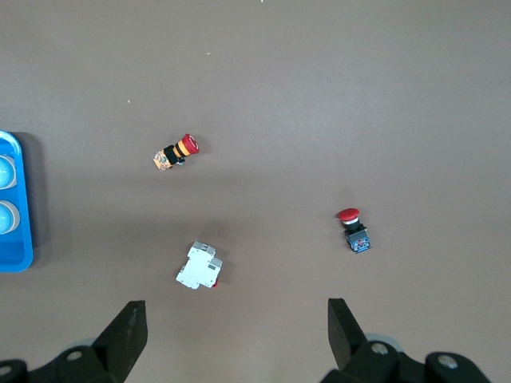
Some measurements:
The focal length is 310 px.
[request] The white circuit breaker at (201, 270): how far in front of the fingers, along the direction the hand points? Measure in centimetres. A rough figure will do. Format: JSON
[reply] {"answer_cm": 39}
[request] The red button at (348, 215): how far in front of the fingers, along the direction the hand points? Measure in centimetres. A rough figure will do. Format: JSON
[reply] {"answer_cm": 39}
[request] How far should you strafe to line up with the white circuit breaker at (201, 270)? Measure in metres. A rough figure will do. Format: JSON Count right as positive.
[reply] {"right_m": -0.09}
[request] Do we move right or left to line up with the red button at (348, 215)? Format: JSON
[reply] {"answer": "right"}
